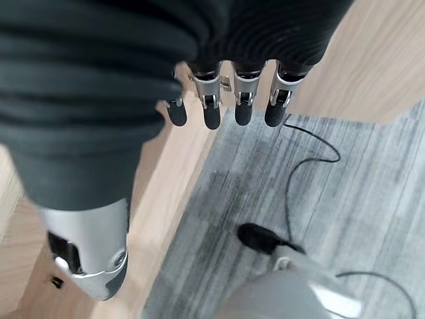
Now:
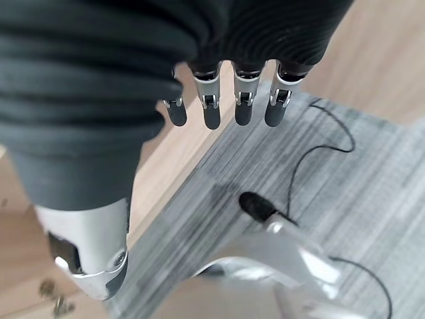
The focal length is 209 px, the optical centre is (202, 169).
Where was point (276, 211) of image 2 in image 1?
[279, 240]
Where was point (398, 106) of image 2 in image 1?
[374, 109]
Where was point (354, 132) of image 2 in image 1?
[334, 138]
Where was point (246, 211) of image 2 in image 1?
[248, 245]
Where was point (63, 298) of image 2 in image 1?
out of view
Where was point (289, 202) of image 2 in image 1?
[289, 225]
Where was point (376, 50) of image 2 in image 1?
[342, 69]
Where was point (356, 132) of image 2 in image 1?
[336, 137]
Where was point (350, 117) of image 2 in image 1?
[327, 123]
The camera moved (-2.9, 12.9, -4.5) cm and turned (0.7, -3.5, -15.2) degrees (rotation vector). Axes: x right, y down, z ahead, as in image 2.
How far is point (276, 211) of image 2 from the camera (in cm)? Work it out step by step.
Same point in image 1: (279, 240)
Lens distortion: small
Without the rotation = (279, 240) rotated by (-0.7, 3.5, 15.2) degrees = (272, 264)
Parallax in y = 264 - 211 = 53 px
Pixels from centre = 264 - 169 = 95 px
Depth = (focal length * move down - pixels from centre * move ahead) / parallax = (209 * 12.9 - 95 * (-4.5)) / 53 = (2696.1 - (-427.5)) / 53 = 3123.6 / 53 = 58.9 cm
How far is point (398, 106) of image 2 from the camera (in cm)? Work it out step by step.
Same point in image 1: (374, 109)
Lens distortion: small
Without the rotation = (374, 109) rotated by (-0.7, 3.5, 15.2) degrees = (406, 160)
Parallax in y = 160 - 106 = 54 px
Pixels from centre = 160 - 169 = -9 px
Depth = (focal length * move down - pixels from centre * move ahead) / parallax = (209 * 12.9 - (-9) * (-4.5)) / 54 = (2696.1 - 40.5) / 54 = 2655.6 / 54 = 49.2 cm
